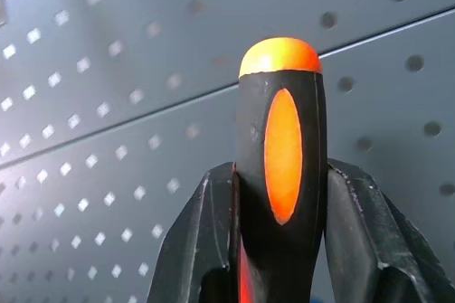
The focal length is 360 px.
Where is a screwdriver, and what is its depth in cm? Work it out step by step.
Pixel: (282, 185)
Edge pixels: (240, 184), (326, 184)
Size in pixels = 326 - 240 = 86 px
True size ≈ 2.2 cm
Distance from the camera = focal length * true size / size in pixels = 360 * 2.2 / 86 = 9.2 cm
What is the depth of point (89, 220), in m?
0.223
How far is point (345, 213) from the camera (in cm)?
7.7
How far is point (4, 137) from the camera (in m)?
0.234
